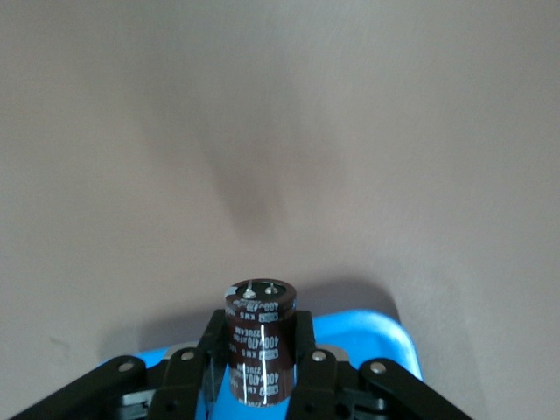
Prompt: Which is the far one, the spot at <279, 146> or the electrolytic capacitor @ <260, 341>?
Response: the spot at <279, 146>

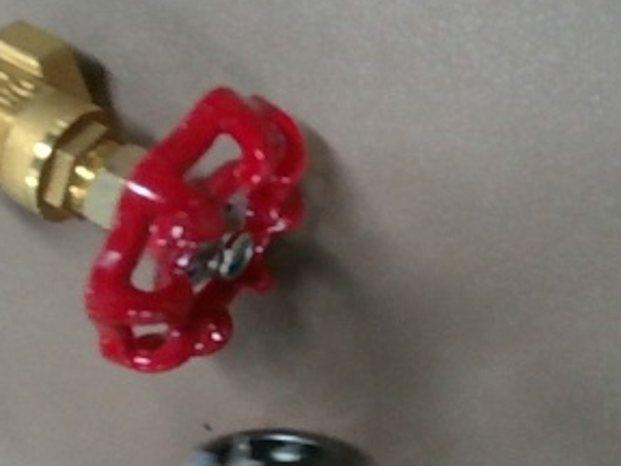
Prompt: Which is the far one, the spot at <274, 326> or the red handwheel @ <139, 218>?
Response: the spot at <274, 326>

